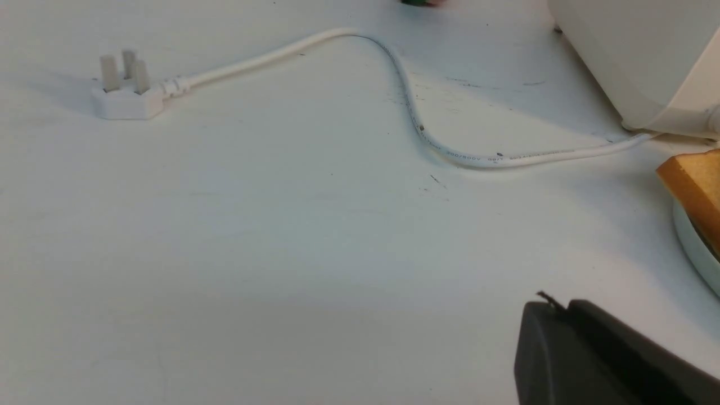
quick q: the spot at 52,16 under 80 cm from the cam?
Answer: yes
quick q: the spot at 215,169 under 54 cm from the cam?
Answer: yes
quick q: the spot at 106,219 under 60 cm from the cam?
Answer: yes
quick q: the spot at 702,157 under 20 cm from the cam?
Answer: no
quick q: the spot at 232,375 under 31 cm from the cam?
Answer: yes
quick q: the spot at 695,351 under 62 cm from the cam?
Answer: yes
